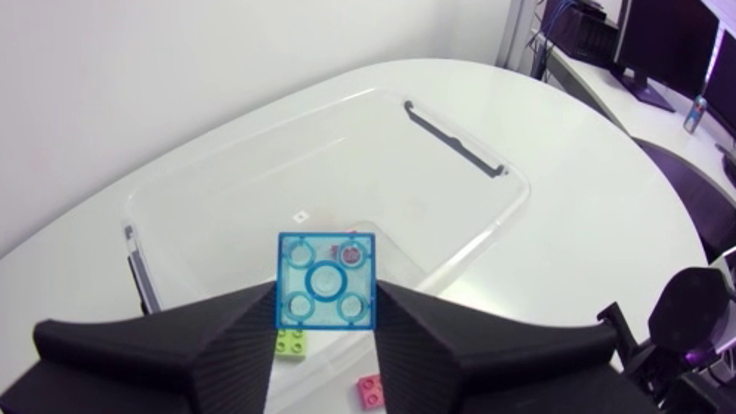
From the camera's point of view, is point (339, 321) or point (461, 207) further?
point (461, 207)

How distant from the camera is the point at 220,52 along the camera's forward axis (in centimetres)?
47.7

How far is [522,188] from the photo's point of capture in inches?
9.88

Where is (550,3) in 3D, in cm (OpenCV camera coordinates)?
(77.4, -80.4, 103.1)

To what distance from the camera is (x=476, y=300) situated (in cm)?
37.4

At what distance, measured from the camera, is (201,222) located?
26.5 centimetres

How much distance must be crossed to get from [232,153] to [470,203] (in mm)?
224

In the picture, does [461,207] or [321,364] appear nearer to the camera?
[321,364]

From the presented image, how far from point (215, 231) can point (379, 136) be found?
0.640 feet

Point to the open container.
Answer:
(458, 218)

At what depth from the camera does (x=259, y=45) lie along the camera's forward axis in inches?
20.65

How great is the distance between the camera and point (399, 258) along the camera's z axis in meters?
0.401

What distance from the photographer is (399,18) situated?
75.0 cm

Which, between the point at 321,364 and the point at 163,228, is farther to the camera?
the point at 163,228

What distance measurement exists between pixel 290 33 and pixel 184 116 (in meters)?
0.250

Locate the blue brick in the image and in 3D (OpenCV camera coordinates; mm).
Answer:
(327, 280), at (-12, 23, 103)

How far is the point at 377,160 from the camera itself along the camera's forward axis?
378 mm

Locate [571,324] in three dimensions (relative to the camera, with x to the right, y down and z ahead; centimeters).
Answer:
(26.7, 15.0, 35.7)

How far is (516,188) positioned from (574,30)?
1.162m
